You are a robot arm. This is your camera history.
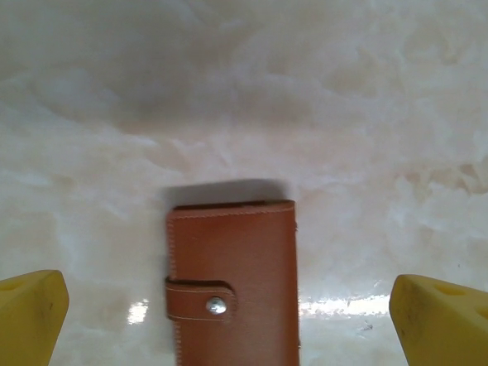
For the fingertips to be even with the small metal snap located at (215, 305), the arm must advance 0.06 m.
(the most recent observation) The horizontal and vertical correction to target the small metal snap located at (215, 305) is 0.01 m left and 0.07 m down.
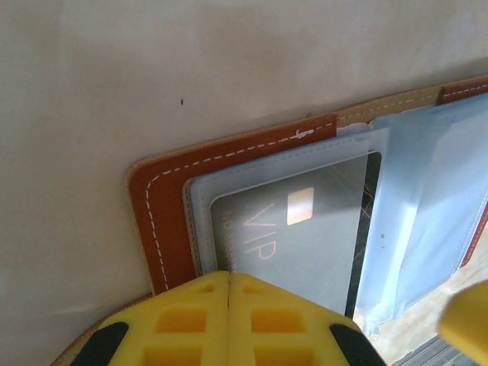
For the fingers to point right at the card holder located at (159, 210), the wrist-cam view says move up.
